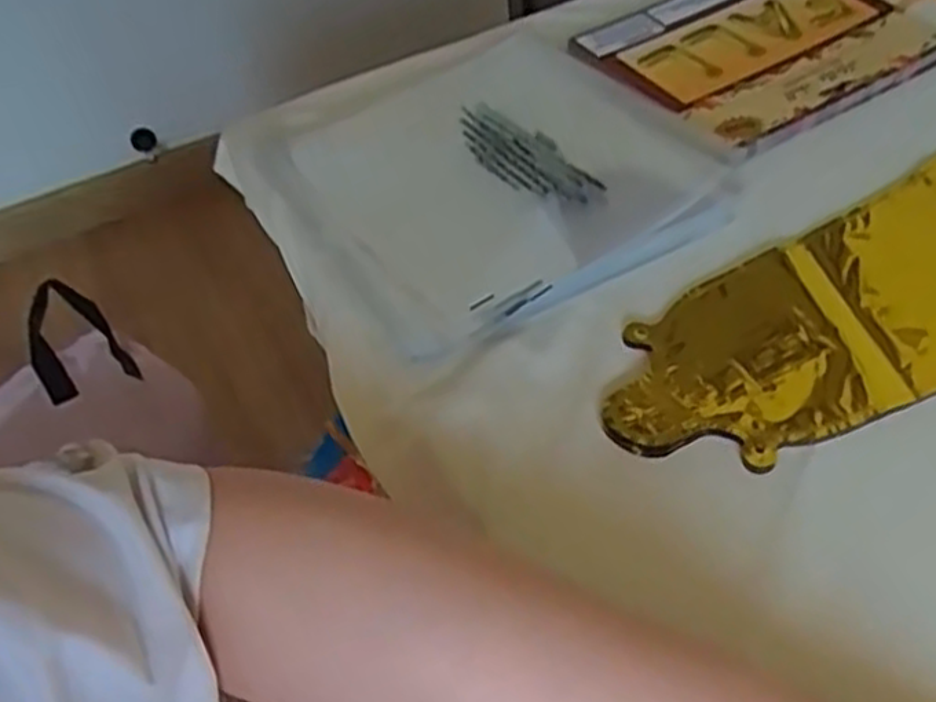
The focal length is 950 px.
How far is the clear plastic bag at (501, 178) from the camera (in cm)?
55.9
